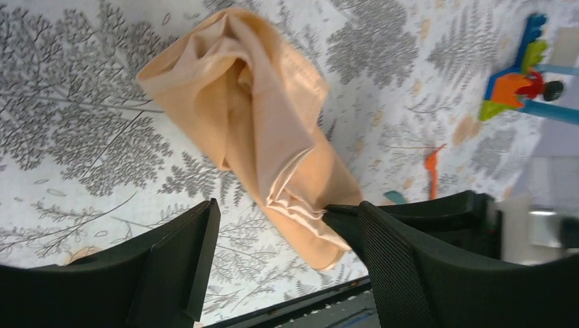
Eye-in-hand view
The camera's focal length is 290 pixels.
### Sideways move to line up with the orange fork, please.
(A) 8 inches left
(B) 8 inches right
B

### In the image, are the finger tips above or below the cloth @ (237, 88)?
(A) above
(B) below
B

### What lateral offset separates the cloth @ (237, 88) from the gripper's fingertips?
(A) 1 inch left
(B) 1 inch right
A

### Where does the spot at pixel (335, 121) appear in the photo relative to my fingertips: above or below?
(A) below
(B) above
B

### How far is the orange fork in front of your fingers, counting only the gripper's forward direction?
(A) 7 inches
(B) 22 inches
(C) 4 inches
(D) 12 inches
A

